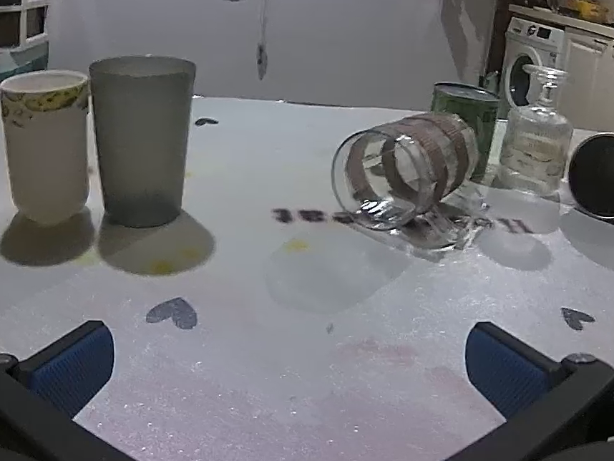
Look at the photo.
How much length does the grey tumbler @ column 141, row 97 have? 12.2 cm
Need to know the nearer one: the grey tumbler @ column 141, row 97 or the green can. the grey tumbler
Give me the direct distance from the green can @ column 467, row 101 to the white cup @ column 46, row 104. 36.6 cm
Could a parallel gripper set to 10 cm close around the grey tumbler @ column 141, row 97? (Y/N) Y
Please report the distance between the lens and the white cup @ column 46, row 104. 30.7 cm
